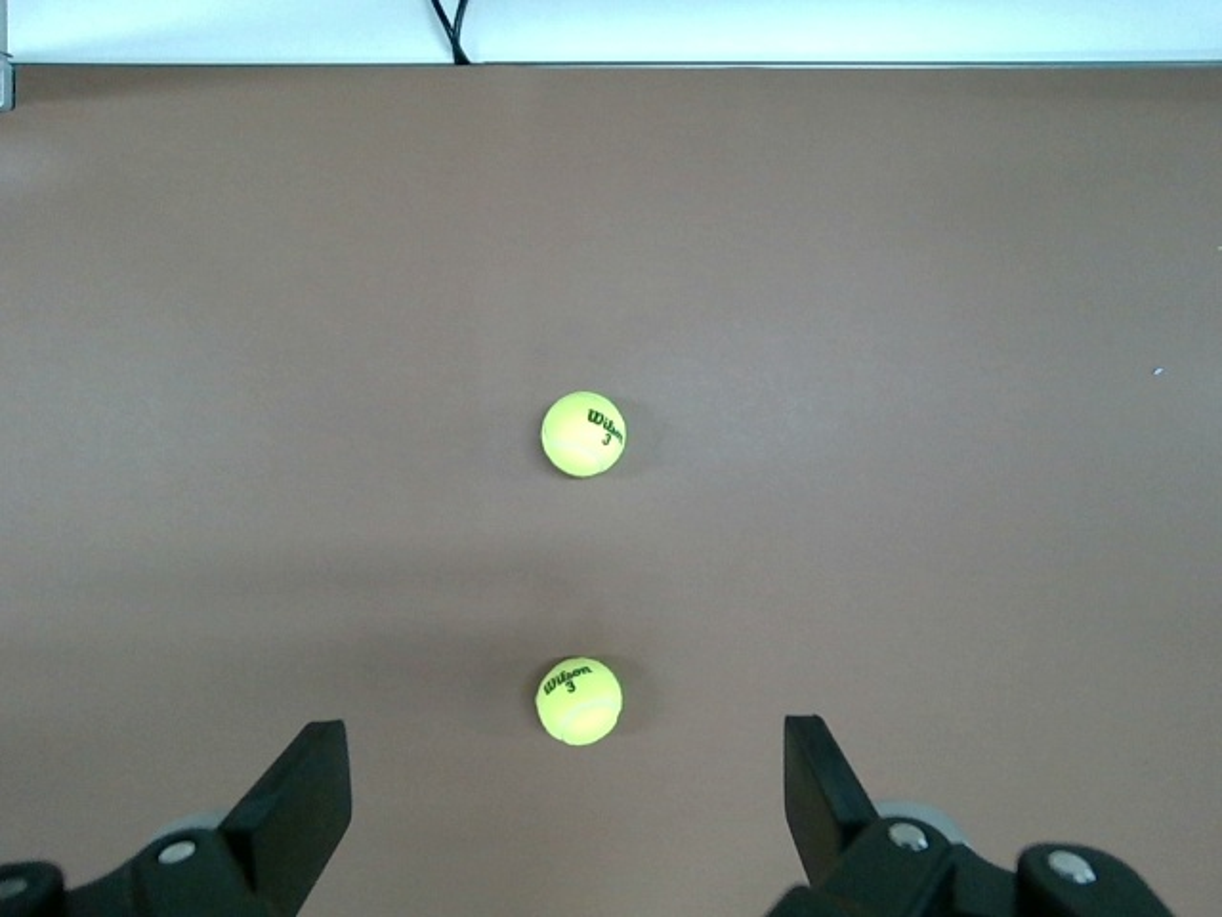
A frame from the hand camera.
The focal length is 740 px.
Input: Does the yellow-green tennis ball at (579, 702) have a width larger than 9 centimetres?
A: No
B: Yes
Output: A
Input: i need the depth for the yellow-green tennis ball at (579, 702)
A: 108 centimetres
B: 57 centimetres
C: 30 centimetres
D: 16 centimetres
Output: B
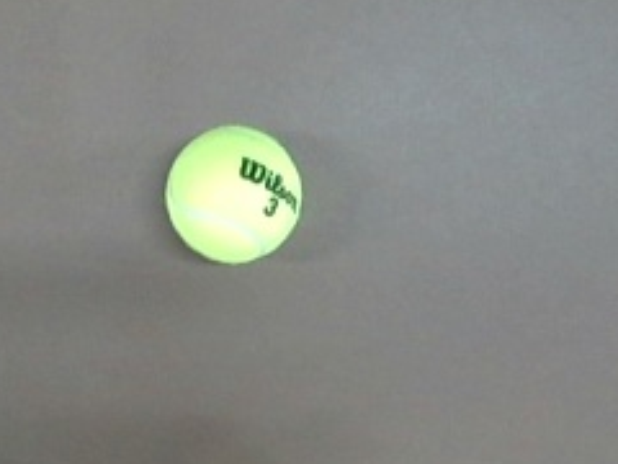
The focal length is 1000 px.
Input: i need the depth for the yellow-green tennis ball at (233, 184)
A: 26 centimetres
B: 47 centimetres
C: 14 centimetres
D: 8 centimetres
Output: B
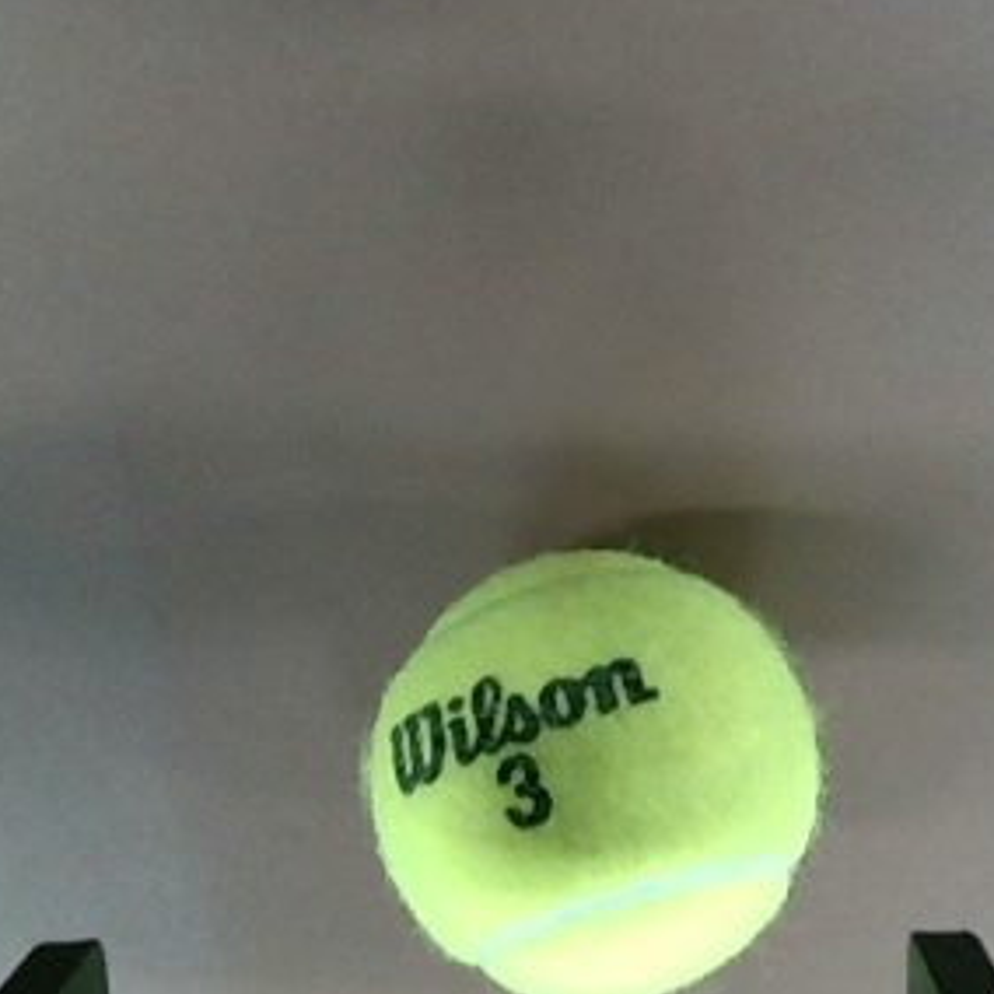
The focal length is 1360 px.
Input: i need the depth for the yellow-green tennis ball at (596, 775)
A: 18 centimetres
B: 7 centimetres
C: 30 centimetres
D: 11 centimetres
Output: A
